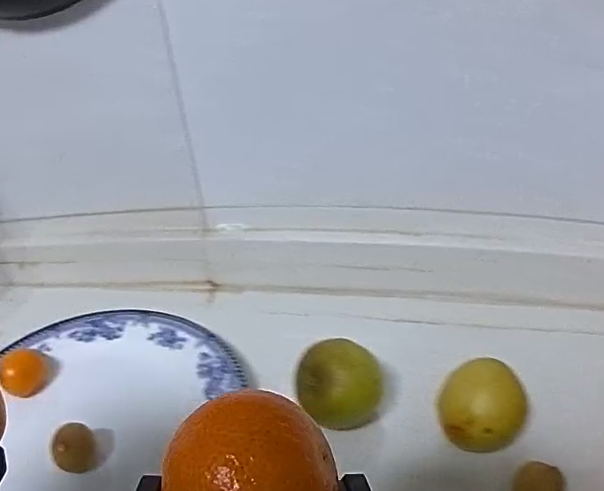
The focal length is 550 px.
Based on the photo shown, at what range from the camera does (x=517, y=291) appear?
0.367 meters

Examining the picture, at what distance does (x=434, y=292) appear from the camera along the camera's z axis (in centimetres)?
38.2

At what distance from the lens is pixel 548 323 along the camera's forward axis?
1.152ft

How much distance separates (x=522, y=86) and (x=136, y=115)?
0.257 metres

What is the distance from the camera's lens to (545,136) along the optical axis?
1.056 ft

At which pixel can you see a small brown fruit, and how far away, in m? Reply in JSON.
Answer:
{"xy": [73, 448], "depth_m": 0.261}

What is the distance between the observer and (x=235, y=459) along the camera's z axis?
0.096 meters

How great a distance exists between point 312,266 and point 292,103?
0.385 ft

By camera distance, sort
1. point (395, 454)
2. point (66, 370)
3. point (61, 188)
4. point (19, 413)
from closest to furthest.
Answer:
point (395, 454) < point (19, 413) < point (66, 370) < point (61, 188)

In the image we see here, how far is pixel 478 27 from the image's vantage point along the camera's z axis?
297 mm

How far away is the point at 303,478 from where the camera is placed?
0.318 feet

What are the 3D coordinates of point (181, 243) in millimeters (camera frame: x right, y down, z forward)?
(-90, -3, 405)

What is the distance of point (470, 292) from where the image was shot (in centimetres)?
37.6

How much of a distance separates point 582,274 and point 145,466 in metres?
0.311

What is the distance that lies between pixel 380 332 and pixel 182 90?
208 mm

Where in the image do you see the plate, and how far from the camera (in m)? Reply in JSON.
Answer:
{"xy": [147, 372], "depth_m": 0.334}

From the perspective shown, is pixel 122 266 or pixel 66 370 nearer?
pixel 66 370

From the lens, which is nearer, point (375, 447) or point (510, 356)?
point (375, 447)

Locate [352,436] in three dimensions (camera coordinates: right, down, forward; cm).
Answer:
(2.8, 10.3, 28.5)
